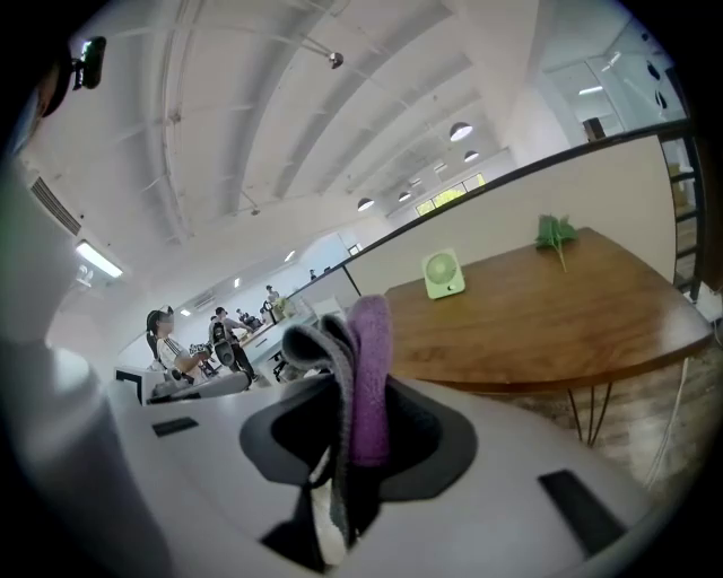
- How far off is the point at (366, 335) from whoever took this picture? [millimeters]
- 102 mm
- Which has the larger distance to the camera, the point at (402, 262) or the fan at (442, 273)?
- The point at (402, 262)
